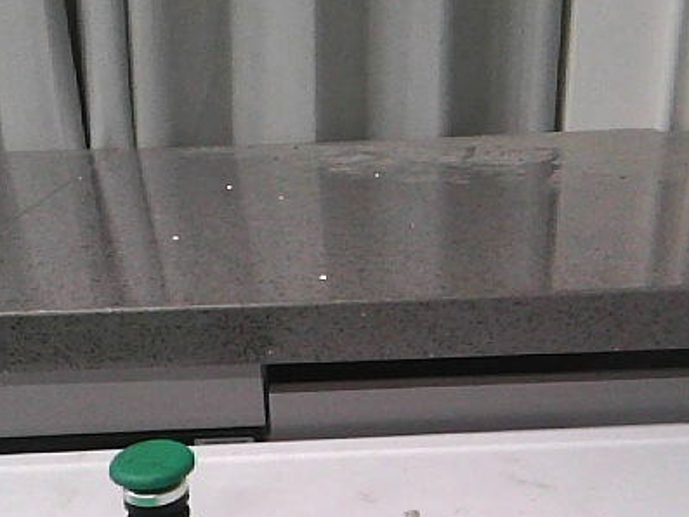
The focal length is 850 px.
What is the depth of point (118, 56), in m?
1.053
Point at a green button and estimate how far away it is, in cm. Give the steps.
Location: (146, 467)
Opposite edges: (110, 465), (193, 465)
Apparent span = 193 − 110 = 83 px
Physical span ≈ 3.7 cm
Depth = focal length × physical span / apparent span = 850 × 3.7 / 83 = 37.9 cm
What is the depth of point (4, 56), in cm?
105.1
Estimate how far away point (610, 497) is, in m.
0.487
